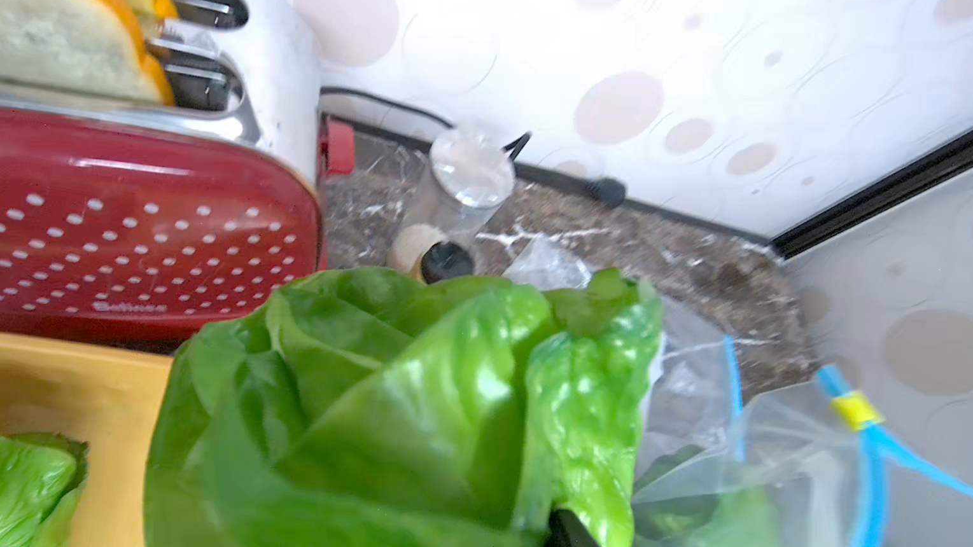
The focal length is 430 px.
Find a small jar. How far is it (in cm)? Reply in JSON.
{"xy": [465, 187], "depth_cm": 31.3}
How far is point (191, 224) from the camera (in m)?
0.24
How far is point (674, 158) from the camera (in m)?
0.59
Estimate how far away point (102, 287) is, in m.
0.28
